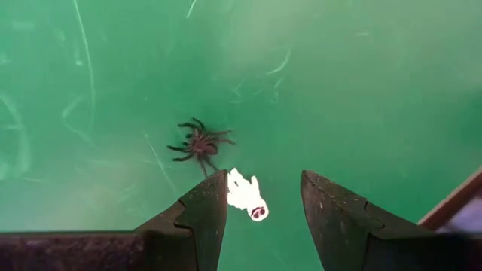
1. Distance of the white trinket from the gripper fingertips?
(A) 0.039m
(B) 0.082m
A
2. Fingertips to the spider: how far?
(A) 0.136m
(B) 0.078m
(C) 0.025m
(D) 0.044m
D
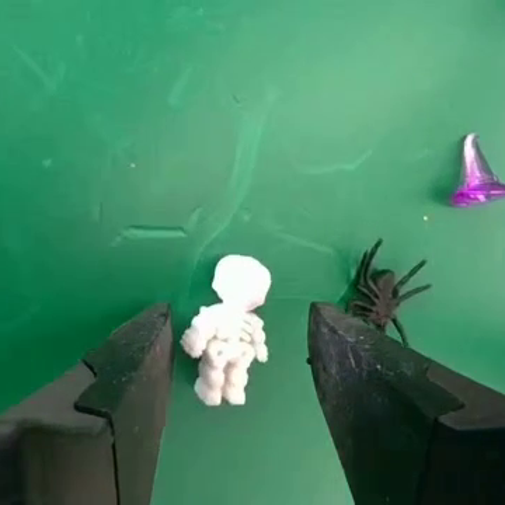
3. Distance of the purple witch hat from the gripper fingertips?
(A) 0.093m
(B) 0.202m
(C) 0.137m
A
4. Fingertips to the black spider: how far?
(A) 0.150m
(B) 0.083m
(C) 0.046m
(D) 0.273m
C
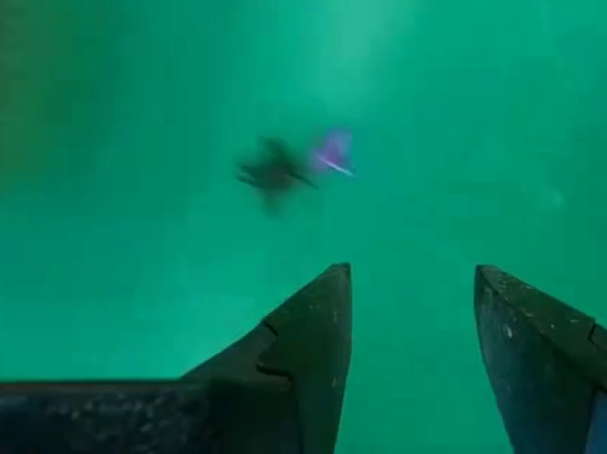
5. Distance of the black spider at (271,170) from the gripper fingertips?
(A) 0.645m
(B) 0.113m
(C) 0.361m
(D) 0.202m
B
